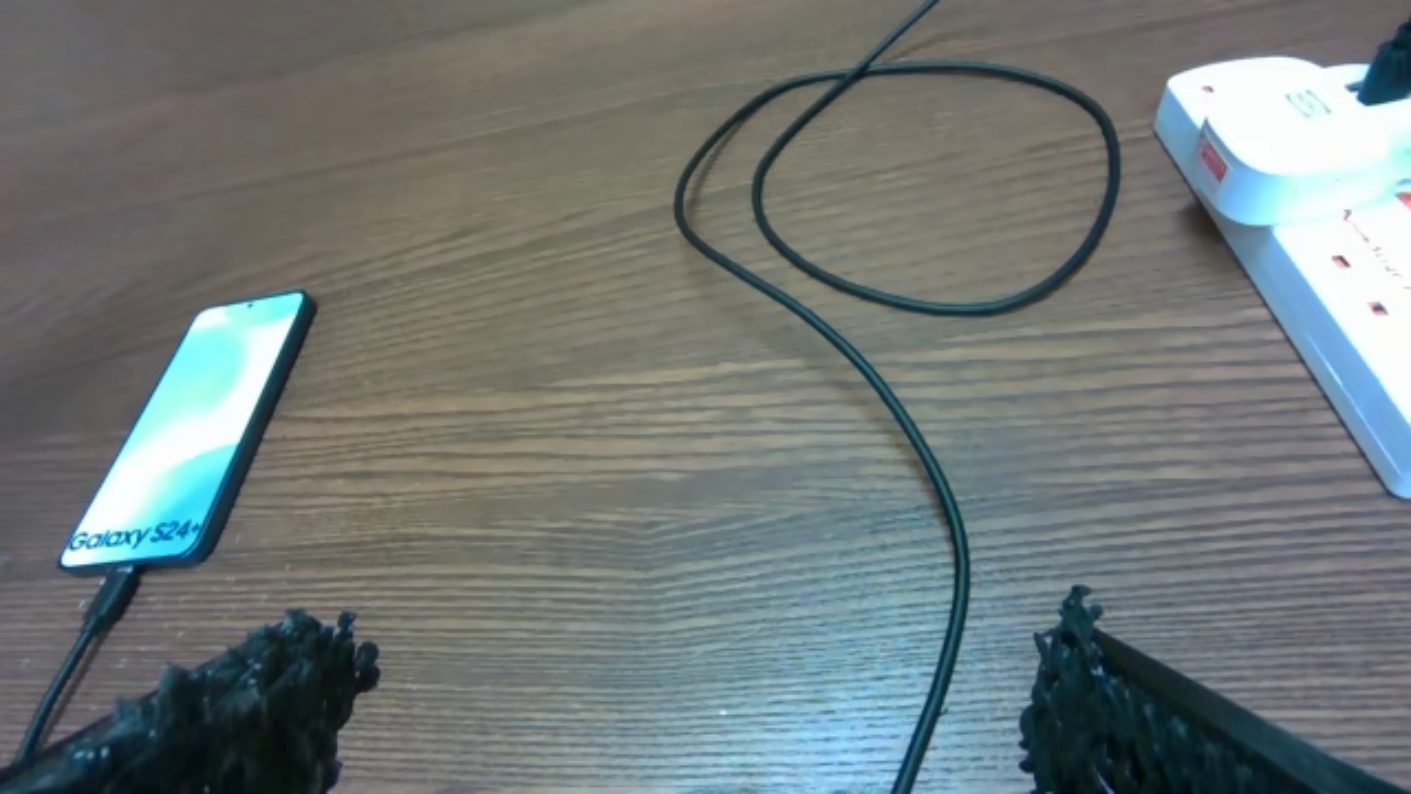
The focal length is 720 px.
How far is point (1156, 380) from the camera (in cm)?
26.8
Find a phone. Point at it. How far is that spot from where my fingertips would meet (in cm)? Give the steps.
Where the fingertips would meet: pixel (697, 656), depth ≈ 9.5 cm
Phone: pixel (155, 519), depth ≈ 32.3 cm
Ahead = object depth − fingertip depth = 32.3 − 9.5 = 22.8 cm
Right of the fingertips ≈ -24.8 cm
Down from the fingertips ≈ 2.2 cm
Distance = √(ahead² + right² + down²) = √(22.8² + (-24.8)² + 2.2²) = 33.8 cm
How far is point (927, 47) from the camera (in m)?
0.43
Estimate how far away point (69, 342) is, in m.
0.44
